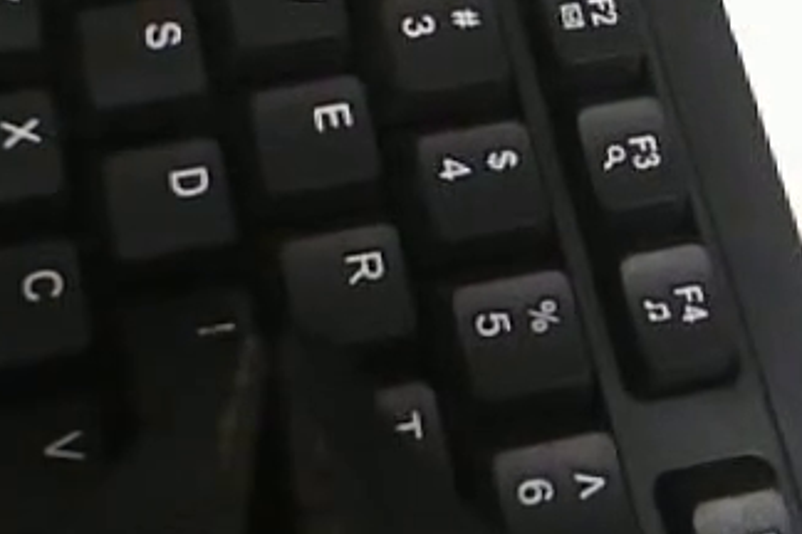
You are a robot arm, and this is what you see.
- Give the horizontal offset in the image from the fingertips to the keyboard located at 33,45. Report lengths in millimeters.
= left 28
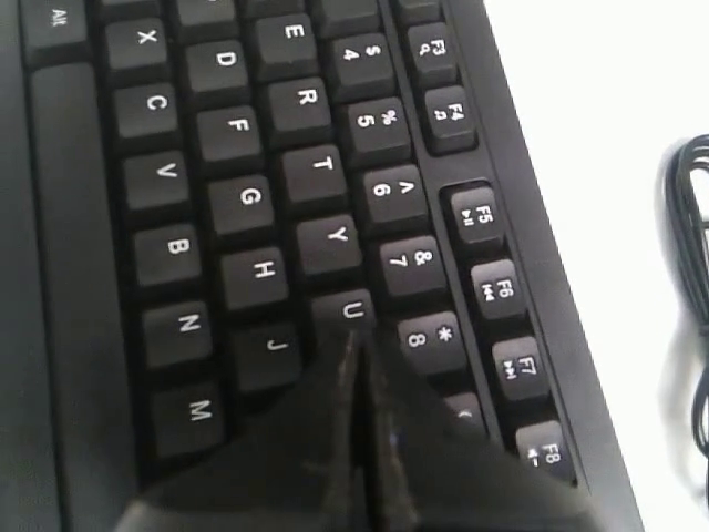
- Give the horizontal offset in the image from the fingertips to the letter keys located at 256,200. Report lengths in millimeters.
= left 25
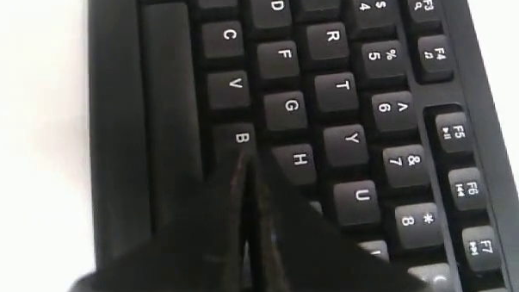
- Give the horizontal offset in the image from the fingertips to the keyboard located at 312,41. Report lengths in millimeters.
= right 24
